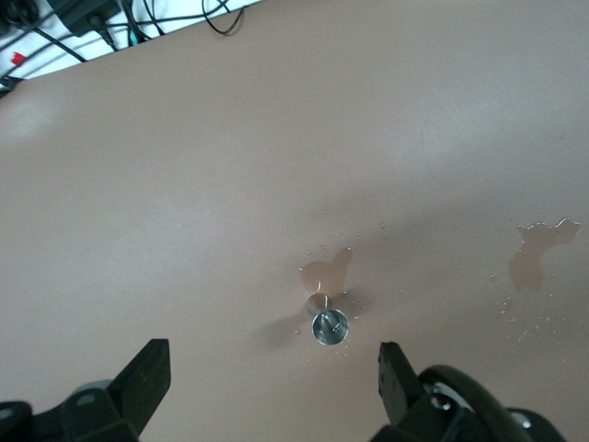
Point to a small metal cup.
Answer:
[329,328]

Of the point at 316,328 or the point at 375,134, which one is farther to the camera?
the point at 375,134

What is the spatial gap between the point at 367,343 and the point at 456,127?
38.5 cm

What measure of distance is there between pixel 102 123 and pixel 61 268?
235mm

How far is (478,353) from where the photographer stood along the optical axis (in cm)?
59.6

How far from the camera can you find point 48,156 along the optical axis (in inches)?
21.62

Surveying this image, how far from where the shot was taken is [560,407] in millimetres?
605

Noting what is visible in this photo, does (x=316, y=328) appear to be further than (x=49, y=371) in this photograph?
No

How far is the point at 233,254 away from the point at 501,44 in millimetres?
562

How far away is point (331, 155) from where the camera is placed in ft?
1.888

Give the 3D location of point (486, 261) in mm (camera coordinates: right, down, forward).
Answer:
(317, 61, 594)

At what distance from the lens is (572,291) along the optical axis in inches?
23.77

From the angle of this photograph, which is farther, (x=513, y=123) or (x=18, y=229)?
(x=513, y=123)

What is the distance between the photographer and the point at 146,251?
561 mm

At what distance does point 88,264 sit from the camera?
0.556 meters

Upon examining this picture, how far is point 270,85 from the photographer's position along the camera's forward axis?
56.8 cm

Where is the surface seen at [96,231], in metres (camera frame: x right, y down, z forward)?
(-0.315, 0.010, 0.556)

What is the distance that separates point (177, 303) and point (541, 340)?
24.12 inches
